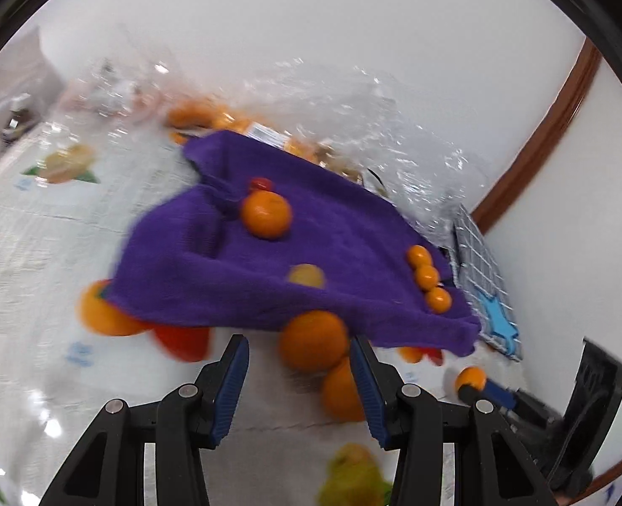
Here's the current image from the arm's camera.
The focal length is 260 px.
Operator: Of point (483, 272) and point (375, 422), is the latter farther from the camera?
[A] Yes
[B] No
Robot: B
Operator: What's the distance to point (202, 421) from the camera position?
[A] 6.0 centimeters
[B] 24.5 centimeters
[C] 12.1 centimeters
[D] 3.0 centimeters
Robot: A
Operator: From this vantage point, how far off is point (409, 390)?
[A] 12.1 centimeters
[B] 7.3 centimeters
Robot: B
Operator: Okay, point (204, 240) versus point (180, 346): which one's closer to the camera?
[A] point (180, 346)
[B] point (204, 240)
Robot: A
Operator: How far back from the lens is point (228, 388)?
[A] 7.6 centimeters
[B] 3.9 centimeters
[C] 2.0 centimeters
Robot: A
